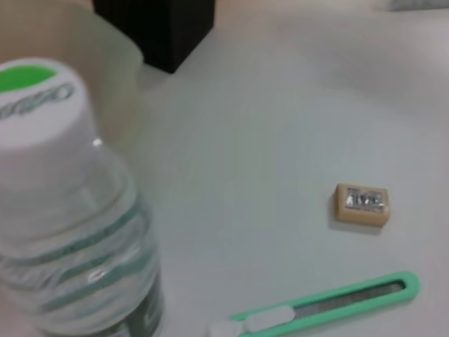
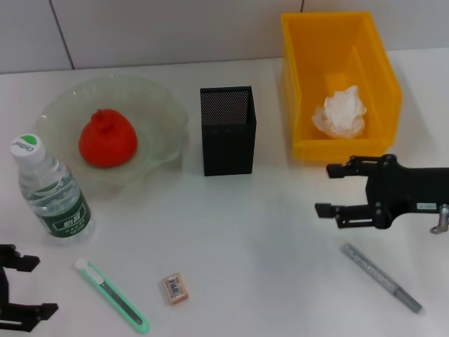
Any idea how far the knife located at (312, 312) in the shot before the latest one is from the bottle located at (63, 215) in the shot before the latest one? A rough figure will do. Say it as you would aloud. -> eighteen centimetres
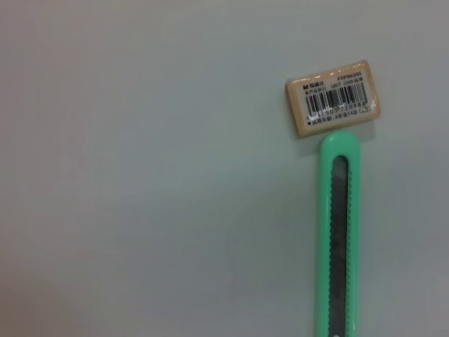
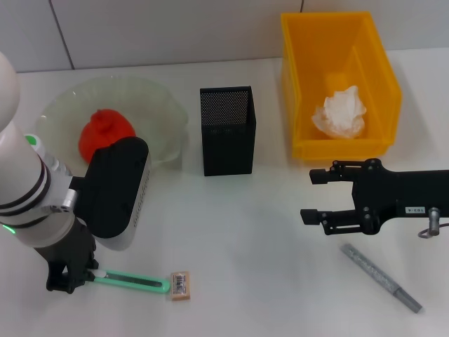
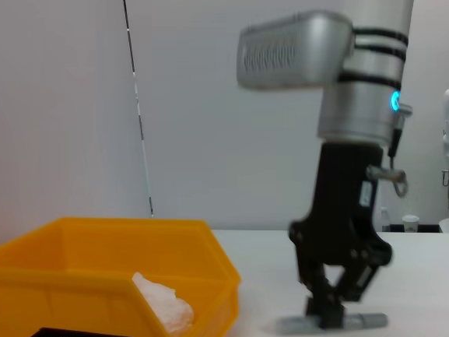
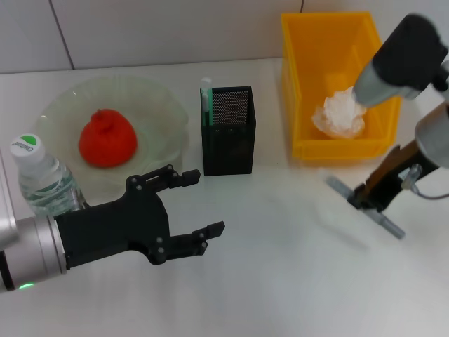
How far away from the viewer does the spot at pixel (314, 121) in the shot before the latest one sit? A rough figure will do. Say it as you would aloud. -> seventy-five centimetres
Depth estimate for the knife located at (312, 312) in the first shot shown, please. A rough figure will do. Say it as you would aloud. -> twenty-seven centimetres
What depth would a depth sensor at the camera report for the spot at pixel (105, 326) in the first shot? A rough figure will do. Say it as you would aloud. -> nineteen centimetres
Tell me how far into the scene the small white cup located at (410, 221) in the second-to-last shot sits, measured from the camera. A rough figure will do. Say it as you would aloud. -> two hundred thirty-three centimetres
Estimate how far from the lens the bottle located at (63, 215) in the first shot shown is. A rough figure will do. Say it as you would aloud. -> fourteen centimetres
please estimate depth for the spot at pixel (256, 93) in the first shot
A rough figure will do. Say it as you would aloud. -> thirty-seven centimetres
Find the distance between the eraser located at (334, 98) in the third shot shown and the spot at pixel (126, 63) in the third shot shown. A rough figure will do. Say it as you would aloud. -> nine centimetres
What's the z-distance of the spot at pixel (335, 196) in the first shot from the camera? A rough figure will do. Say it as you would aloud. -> thirty-two centimetres
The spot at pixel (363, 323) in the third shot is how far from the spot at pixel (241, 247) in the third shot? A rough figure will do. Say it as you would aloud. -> six centimetres
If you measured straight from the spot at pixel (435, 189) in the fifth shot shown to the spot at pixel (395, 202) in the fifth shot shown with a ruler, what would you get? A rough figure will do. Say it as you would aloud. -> nineteen centimetres
